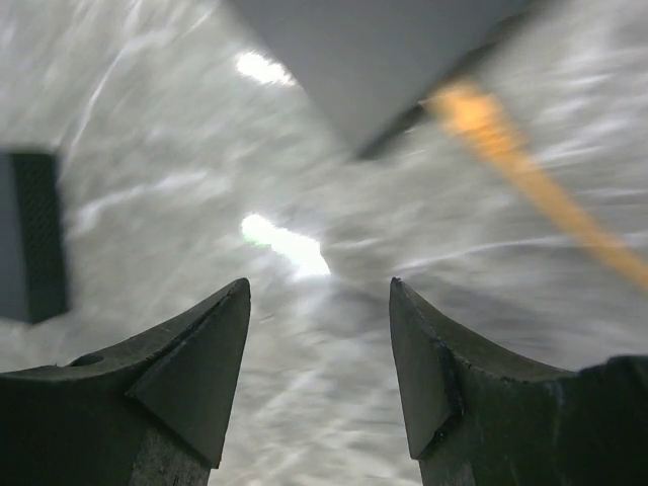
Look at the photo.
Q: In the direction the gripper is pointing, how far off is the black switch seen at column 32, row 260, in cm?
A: 4.9
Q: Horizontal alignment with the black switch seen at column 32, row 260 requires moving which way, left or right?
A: left
